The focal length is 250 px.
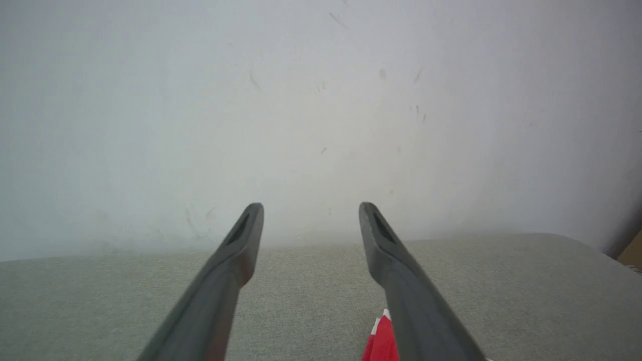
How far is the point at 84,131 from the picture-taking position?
35.8 cm

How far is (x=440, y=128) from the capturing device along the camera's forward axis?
0.451 meters

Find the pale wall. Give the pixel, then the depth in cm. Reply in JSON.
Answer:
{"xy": [321, 100], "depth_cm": 39.5}

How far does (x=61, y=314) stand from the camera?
0.236 meters

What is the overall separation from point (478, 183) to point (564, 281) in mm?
221

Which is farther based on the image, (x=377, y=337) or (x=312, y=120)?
(x=312, y=120)

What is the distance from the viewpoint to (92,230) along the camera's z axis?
0.429 meters

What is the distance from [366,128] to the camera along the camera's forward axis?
427 mm

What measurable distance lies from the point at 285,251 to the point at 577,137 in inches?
25.92

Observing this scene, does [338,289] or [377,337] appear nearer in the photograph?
[377,337]

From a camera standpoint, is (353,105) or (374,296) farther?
(353,105)

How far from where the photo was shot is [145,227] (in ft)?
1.451

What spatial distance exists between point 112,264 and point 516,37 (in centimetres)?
70.1

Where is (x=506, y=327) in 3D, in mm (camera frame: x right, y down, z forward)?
(211, 174, 270)

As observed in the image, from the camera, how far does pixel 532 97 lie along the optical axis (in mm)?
455

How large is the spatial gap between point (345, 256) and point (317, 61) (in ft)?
0.969

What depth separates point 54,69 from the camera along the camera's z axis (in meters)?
0.319

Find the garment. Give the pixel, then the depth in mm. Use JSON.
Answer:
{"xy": [383, 340], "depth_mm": 235}

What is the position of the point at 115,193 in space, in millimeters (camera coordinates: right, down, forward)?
(-343, 33, 406)
